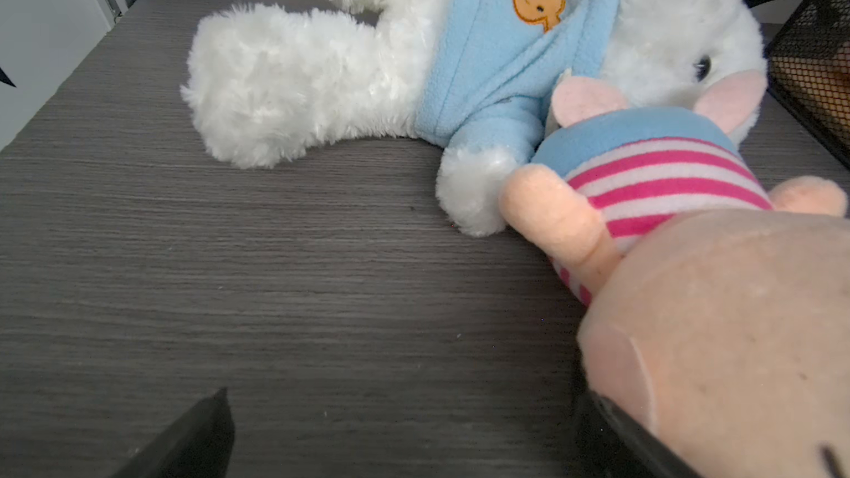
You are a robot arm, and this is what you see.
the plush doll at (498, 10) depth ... 17.4 cm
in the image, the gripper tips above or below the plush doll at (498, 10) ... below
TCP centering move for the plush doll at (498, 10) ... 4.8 cm right and 8.7 cm up
